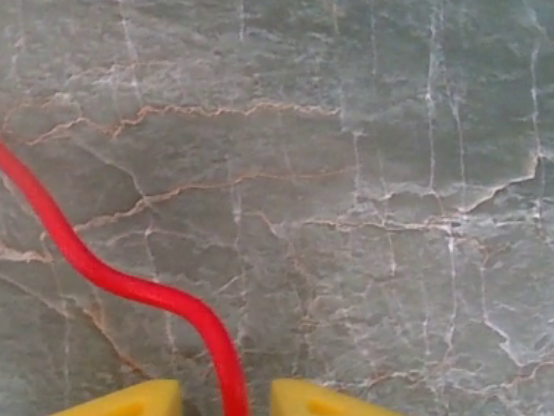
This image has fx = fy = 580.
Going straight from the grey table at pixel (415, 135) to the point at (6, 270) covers 8 cm.
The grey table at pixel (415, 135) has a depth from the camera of 11 cm.
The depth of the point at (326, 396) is 9 cm.
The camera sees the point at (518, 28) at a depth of 12 cm.
